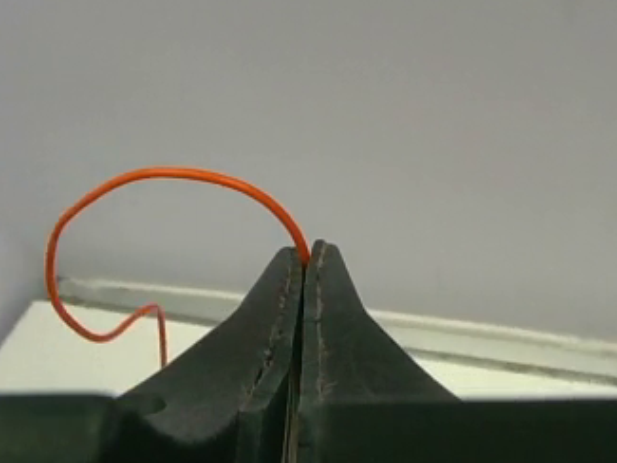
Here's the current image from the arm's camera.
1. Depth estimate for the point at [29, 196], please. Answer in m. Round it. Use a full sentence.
The estimated depth of the point at [29, 196] from the camera is 0.80 m.
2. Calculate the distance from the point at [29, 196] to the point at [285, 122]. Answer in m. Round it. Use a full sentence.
The point at [285, 122] lies at a distance from the point at [29, 196] of about 0.37 m.
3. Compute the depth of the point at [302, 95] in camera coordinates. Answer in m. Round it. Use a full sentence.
The z-distance from the camera to the point at [302, 95] is 0.53 m.
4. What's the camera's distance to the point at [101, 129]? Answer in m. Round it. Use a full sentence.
Judging by eye, the point at [101, 129] is 0.66 m from the camera.
